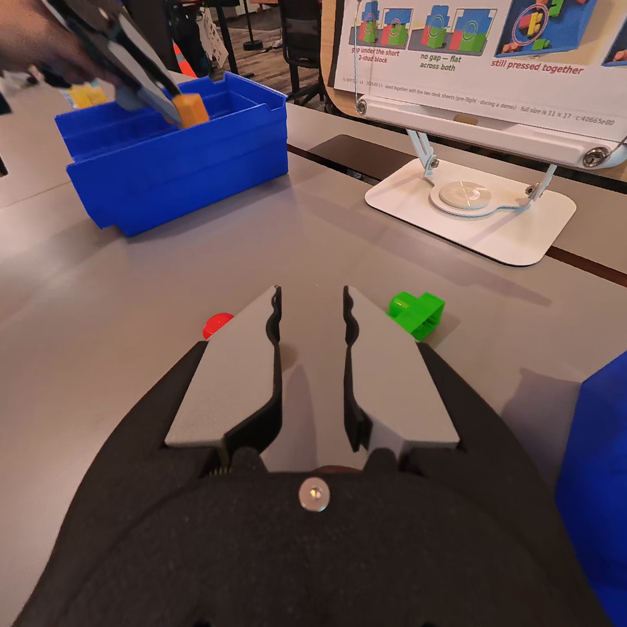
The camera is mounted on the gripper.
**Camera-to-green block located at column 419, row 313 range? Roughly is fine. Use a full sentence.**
The z-distance from the camera to the green block located at column 419, row 313 is 216 millimeters.

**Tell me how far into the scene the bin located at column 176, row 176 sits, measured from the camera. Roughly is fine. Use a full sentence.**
The bin located at column 176, row 176 sits 340 millimeters from the camera.

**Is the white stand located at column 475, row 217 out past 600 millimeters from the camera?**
no

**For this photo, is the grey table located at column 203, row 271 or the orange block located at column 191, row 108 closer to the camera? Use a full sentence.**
Between the grey table located at column 203, row 271 and the orange block located at column 191, row 108, the one that comes first in depth is the grey table.

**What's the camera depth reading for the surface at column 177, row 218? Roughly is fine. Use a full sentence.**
The surface at column 177, row 218 is at a depth of 383 millimeters.

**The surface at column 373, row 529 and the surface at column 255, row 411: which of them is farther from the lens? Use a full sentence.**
Of the surface at column 373, row 529 and the surface at column 255, row 411, the one with the larger depth is the surface at column 255, row 411.

